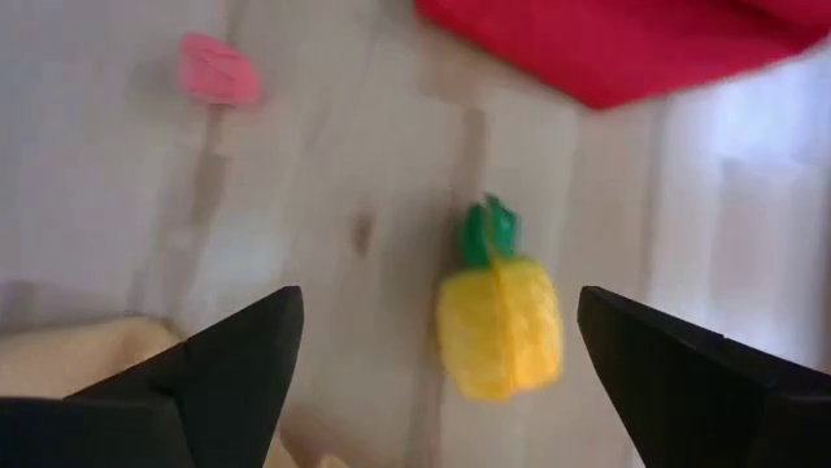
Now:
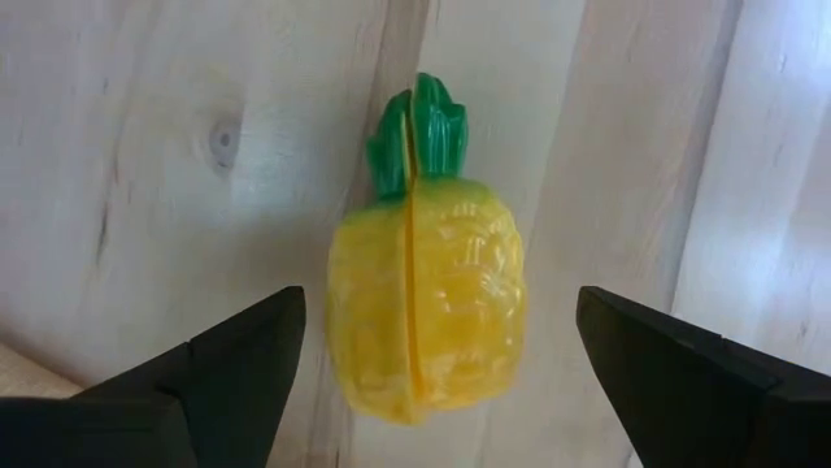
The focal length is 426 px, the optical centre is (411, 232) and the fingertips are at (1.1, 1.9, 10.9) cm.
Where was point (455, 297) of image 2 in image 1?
[530, 320]
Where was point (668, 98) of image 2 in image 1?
[626, 198]
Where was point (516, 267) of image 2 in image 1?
[555, 305]
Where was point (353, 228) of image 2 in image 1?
[459, 281]
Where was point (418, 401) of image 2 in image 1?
[512, 382]
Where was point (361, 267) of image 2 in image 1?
[465, 303]
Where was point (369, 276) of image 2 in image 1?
[472, 308]
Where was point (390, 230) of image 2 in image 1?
[486, 283]
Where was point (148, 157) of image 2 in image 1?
[316, 240]
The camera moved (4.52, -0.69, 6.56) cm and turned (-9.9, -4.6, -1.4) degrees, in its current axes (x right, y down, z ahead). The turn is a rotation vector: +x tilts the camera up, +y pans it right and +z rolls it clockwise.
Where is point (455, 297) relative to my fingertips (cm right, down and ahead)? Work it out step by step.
In image 1: (530, 320)
Lens distortion: small
Without the rotation = (530, 320) rotated by (9.9, 4.6, 1.4) degrees = (564, 250)
Parallax in x = 564 - 455 = 109 px
Pixels from centre = 564 - 411 = 153 px
Depth = (focal length * move right - pixels from centre * move ahead) / parallax = (426 * 4.52 - 153 * 6.56) / 109 = (1925.52 - 1003.68) / 109 = 921.84 / 109 = 8.5 cm
Right of the camera = (x - centre x) * depth / focal length = (455 - 411) * 8.5 / 426 = 0.9 cm
Down from the camera = (y - centre y) * depth / focal length = (297 - 232) * 8.5 / 426 = 1.3 cm
From the fingertips = (right, down, depth) - fingertips = (0.9, 1.3, 8.5) - (1.1, 1.9, 10.9) = (-0.2, -0.6, -2.4) cm
Between the fingers? maybe
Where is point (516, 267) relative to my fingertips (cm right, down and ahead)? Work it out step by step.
In image 1: (555, 305)
Lens distortion: small
Without the rotation = (555, 305) rotated by (9.9, 4.6, 1.4) degrees = (591, 236)
Parallax in x = 591 - 516 = 75 px
Pixels from centre = 591 - 411 = 180 px
Depth = (focal length * move right - pixels from centre * move ahead) / parallax = (426 * 4.52 - 180 * 6.56) / 75 = (1925.52 - 1180.8) / 75 = 744.72 / 75 = 9.9 cm
Right of the camera = (x - centre x) * depth / focal length = (516 - 411) * 9.9 / 426 = 2.4 cm
Down from the camera = (y - centre y) * depth / focal length = (267 - 232) * 9.9 / 426 = 0.8 cm
From the fingertips = (right, down, depth) - fingertips = (2.4, 0.8, 9.9) - (1.1, 1.9, 10.9) = (1.3, -1.1, -1.0) cm
Between the fingers? maybe
